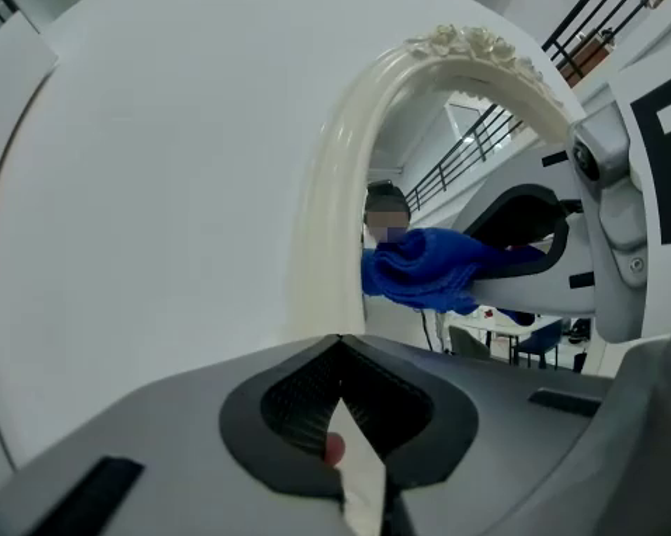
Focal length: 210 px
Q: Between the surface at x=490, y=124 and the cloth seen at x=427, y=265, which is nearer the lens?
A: cloth seen at x=427, y=265
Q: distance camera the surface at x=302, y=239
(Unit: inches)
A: 5.7
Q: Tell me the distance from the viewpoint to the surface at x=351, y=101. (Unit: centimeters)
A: 14.9
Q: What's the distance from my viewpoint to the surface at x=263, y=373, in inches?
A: 2.7
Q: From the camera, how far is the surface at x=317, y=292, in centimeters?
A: 14.0
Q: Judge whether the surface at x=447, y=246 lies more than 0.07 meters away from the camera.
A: Yep.
